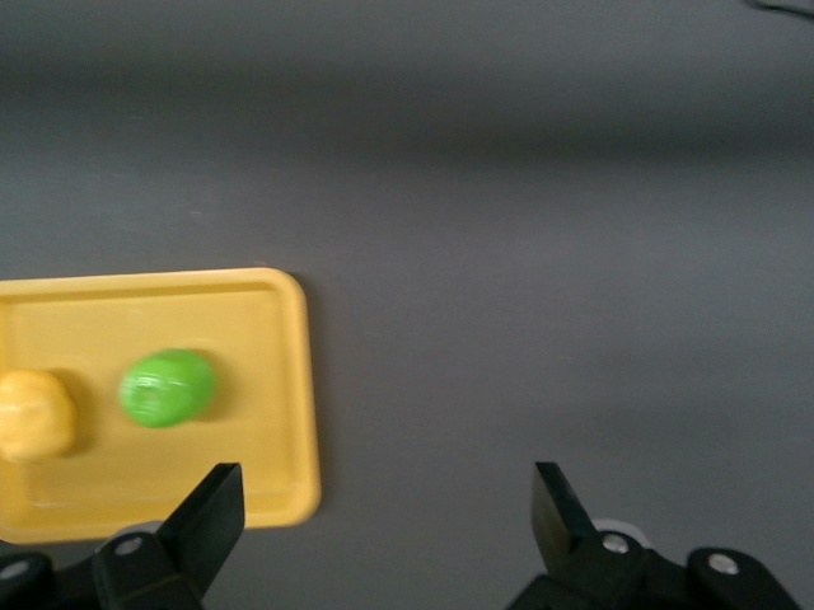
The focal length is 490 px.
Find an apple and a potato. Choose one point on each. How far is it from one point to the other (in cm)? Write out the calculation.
Apple: at (167, 388), depth: about 45.1 cm
Potato: at (33, 414), depth: about 45.2 cm
Offset across the image: about 12.8 cm
Depth offset = 45.2 - 45.1 = 0.1 cm
Total distance = sqrt(offset across the image^2 + depth offset^2) = sqrt(12.8^2 + 0.1^2) = 12.8 cm
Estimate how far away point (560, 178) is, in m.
0.51
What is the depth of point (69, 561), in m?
0.53
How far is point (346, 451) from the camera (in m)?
0.53
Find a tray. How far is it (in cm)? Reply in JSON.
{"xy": [153, 311], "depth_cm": 50.1}
